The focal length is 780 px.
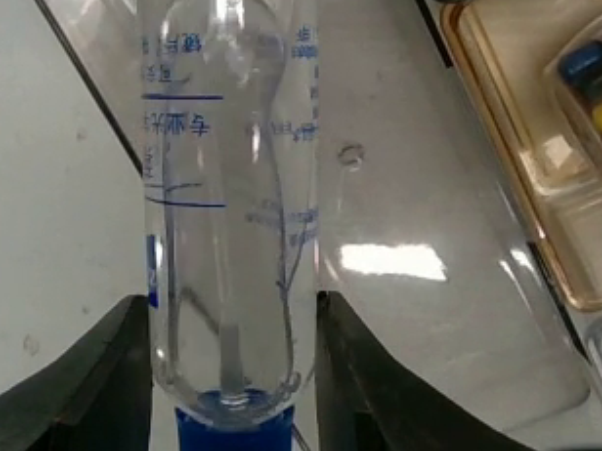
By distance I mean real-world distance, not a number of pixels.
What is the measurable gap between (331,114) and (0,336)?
14.6 centimetres

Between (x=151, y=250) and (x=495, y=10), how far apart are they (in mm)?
136

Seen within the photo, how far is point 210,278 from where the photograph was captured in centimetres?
13.1

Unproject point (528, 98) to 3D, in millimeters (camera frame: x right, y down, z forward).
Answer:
(67, -37, 230)

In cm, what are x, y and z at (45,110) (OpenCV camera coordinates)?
(-8.2, -3.7, 24.5)

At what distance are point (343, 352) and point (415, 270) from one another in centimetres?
14.5

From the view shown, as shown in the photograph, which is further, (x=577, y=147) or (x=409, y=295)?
(x=409, y=295)

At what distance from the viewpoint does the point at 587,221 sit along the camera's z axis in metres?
0.238

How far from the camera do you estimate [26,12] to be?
0.234 m

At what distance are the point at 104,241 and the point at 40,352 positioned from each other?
2.10 inches

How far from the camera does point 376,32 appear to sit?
226 millimetres

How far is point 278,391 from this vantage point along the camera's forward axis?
137 mm

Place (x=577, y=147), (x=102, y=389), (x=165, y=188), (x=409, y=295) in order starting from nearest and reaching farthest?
(x=102, y=389)
(x=165, y=188)
(x=577, y=147)
(x=409, y=295)

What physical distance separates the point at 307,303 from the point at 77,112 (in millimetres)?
136

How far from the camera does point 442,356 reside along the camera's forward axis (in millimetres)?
263

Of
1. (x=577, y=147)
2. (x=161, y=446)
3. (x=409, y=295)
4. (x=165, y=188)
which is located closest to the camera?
(x=165, y=188)

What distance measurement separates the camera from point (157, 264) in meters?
0.133

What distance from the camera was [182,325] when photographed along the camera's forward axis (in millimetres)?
133

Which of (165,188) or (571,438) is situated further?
(571,438)

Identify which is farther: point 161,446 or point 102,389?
point 161,446

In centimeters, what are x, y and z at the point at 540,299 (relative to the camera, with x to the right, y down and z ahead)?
(7.7, 2.4, 25.2)

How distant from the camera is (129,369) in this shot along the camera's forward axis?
115mm

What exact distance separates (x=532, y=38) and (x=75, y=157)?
0.146 m
